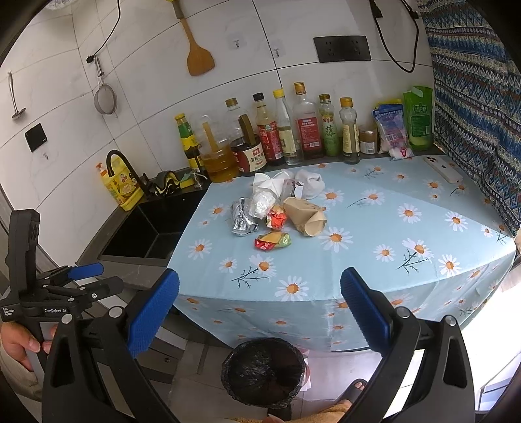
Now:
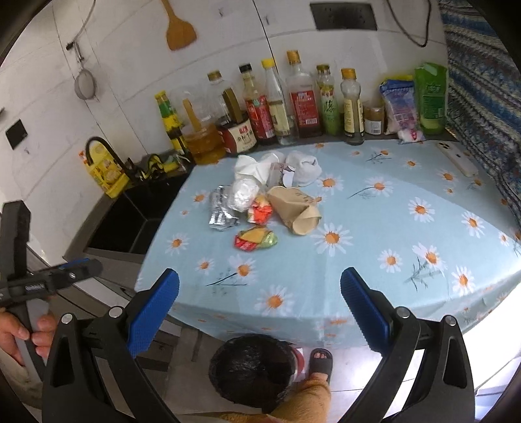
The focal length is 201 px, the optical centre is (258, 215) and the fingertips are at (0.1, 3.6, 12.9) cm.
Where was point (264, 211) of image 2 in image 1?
[280, 217]
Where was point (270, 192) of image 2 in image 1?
[285, 201]
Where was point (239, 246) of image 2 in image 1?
[259, 246]
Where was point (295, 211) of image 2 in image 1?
[306, 216]
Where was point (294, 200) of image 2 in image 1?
[305, 207]
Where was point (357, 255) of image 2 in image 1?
[357, 250]
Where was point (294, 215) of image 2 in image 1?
[305, 220]
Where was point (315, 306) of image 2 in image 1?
[325, 290]
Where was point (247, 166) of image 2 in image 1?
[264, 181]
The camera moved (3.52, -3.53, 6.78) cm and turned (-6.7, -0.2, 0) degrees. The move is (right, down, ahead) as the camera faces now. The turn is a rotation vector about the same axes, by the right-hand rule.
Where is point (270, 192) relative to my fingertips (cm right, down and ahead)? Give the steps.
Match in image 1: (285, 201)
Lens distortion: small
Corrected for the turn = (285, 201) rotated by (6.7, 0.2, 0) degrees = (286, 177)
Disparity in x = 286 - 270 = 16 px
Pixels from centre = 286 - 258 = 28 px
Depth = (focal length * move right - pixels from centre * move ahead) / disparity = (201 * 3.52 - 28 * 6.78) / 16 = (707.52 - 189.84) / 16 = 517.68 / 16 = 32.4 cm
Right of the camera ~ 2.0 cm
Down from the camera ~ -3.9 cm
Offset = (right, down, depth) - fingertips = (2.0, -3.9, 32.4) - (0.1, 3.6, 12.9) = (1.9, -7.5, 19.5) cm
Between the fingers? no
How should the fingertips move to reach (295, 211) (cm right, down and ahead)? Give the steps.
Match in image 1: (306, 216)
Lens distortion: small
Corrected for the turn = (306, 216) rotated by (6.7, 0.2, 0) degrees = (307, 192)
Disparity in y = 192 - 211 = -19 px
Pixels from centre = 192 - 215 = -23 px
Depth = (focal length * move down - pixels from centre * move ahead) / disparity = (201 * (-3.53) - (-23) * 6.78) / (-19) = (-709.53 - (-155.94)) / (-19) = -553.59 / (-19) = 29.1 cm
Right of the camera ~ 5.5 cm
Down from the camera ~ -0.7 cm
Offset = (right, down, depth) - fingertips = (5.5, -0.7, 29.1) - (0.1, 3.6, 12.9) = (5.4, -4.3, 16.2) cm
Between the fingers? no
